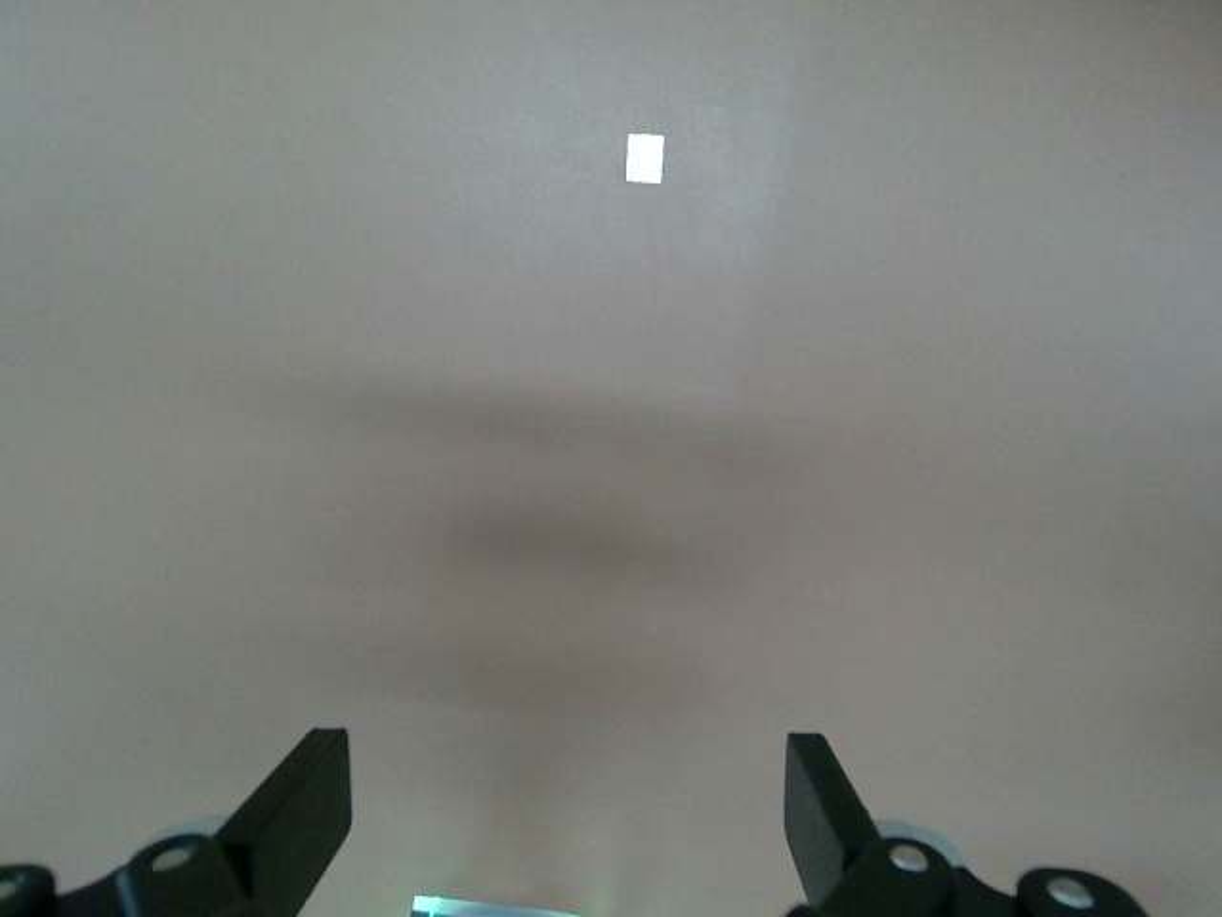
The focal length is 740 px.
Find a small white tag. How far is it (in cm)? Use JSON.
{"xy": [642, 144], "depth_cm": 49.9}
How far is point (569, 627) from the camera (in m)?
0.603
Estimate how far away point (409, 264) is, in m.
0.519
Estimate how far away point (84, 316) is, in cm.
52.5
